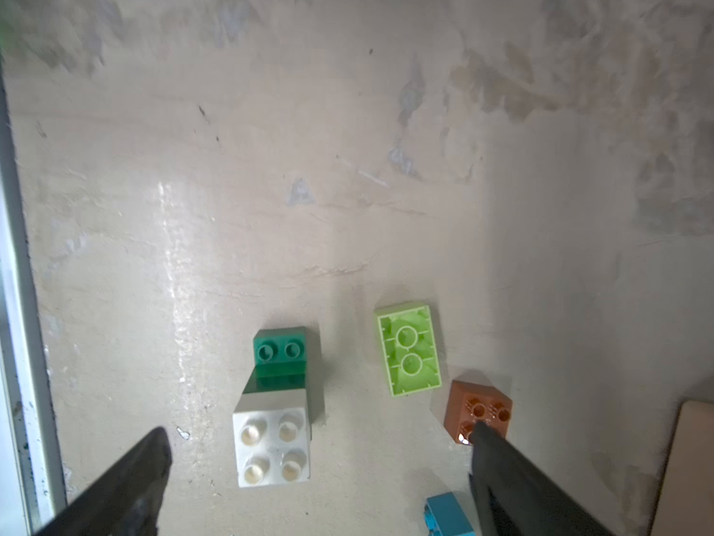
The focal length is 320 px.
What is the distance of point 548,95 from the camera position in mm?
231

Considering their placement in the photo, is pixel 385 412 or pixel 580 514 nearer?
pixel 580 514

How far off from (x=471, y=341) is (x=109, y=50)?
0.961ft

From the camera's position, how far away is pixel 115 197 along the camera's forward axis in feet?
0.620

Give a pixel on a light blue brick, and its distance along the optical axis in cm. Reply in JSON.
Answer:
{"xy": [448, 527], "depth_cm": 20.6}

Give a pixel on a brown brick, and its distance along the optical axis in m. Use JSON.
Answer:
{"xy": [477, 408], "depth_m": 0.212}

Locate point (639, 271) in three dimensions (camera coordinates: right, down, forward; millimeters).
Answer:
(193, 2, 246)

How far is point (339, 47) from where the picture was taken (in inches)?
8.19

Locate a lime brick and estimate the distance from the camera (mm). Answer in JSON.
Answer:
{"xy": [410, 351], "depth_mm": 204}

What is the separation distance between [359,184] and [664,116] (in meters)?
0.212

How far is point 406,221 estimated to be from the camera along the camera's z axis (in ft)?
0.721

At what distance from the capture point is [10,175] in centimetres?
18.0

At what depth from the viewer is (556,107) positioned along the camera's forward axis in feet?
0.761

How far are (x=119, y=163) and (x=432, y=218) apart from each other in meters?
0.205

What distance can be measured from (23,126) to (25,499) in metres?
0.227

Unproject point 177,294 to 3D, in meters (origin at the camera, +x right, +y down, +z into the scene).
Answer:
(-0.117, 0.016, 0.198)

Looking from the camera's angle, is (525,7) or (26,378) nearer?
(26,378)

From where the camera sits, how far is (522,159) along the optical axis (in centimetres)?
23.0

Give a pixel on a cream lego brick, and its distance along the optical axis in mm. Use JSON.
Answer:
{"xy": [272, 446], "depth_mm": 135}

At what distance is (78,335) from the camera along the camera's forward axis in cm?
18.9

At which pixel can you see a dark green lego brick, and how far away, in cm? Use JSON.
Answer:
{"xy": [281, 353], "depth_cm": 19.0}
